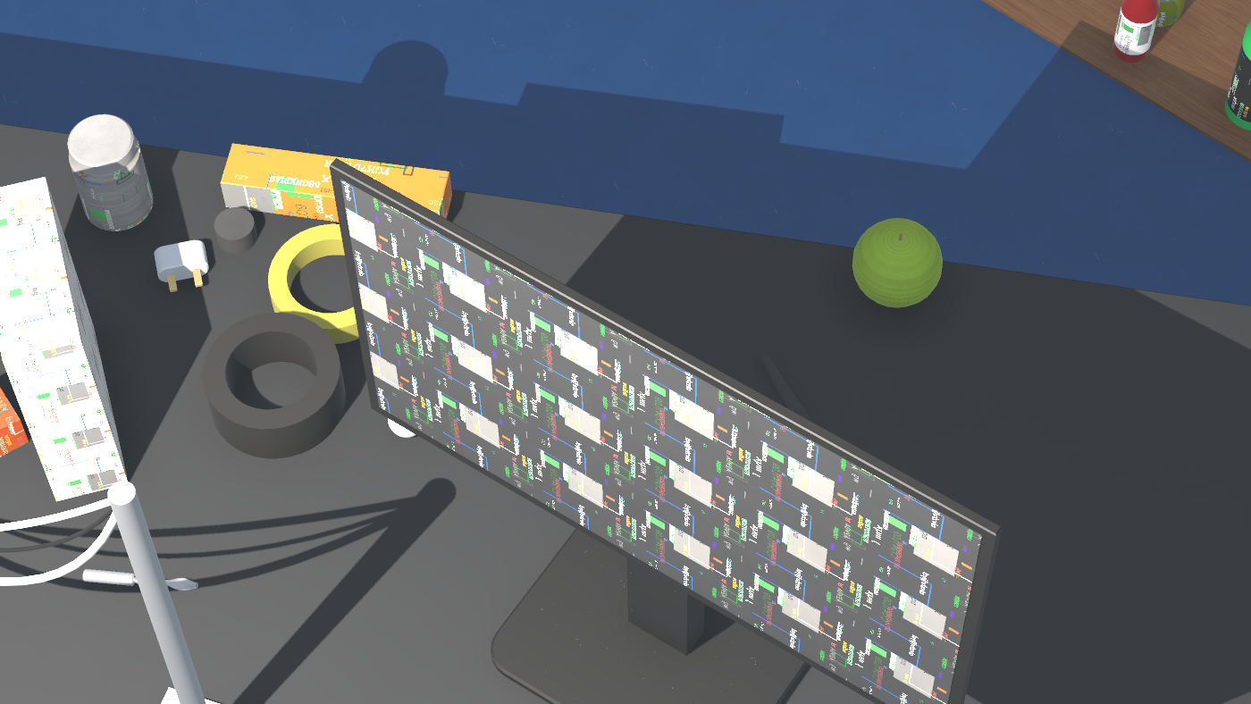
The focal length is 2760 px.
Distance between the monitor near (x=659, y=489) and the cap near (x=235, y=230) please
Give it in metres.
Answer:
0.60
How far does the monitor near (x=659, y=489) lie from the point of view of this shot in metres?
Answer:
1.95
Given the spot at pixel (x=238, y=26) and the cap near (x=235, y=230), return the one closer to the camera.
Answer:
cap near (x=235, y=230)
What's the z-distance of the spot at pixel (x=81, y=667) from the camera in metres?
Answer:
2.18
